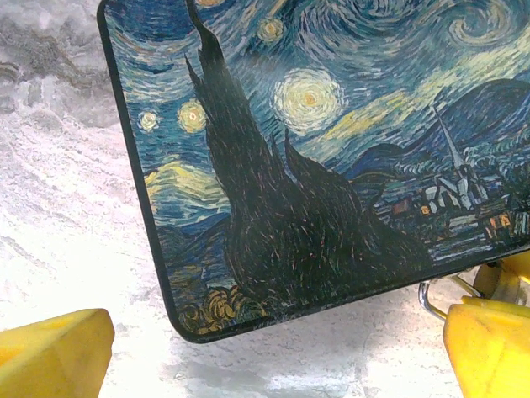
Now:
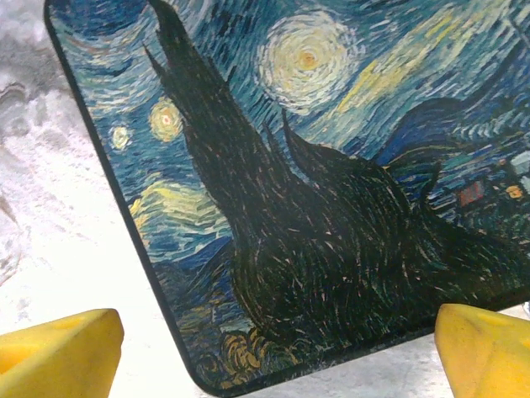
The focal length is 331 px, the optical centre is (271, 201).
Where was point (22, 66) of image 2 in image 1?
[18, 49]
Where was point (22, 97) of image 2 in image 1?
[13, 77]
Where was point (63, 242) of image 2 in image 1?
[38, 222]
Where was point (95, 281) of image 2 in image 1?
[70, 262]
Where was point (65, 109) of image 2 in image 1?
[62, 94]
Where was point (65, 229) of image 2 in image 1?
[42, 208]
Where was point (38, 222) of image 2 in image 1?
[9, 200]
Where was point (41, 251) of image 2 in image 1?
[8, 230]
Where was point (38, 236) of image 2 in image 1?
[6, 214]
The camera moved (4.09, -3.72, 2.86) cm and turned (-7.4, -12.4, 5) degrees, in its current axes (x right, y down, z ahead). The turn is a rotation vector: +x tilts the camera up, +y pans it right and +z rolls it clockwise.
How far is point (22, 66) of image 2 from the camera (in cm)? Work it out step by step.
Match in image 1: (18, 49)
Lens distortion: small
Without the rotation = (18, 49) rotated by (7.4, 12.4, -5) degrees = (93, 37)
Shift in x = 93 - 22 = 71 px
Pixels from centre = 93 - 271 = -178 px
Depth = (focal length * move right - pixels from centre * move ahead) / shift = (331 * 4.09 - (-178) * 2.86) / 71 = (1353.79 - (-509.08)) / 71 = 1862.87 / 71 = 26.2 cm
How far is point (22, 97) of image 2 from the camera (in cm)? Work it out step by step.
Match in image 1: (13, 77)
Lens distortion: small
Without the rotation = (13, 77) rotated by (7.4, 12.4, -5) degrees = (93, 65)
Shift in x = 93 - 22 = 71 px
Pixels from centre = 93 - 271 = -178 px
Depth = (focal length * move right - pixels from centre * move ahead) / shift = (331 * 4.09 - (-178) * 2.86) / 71 = (1353.79 - (-509.08)) / 71 = 1862.87 / 71 = 26.2 cm
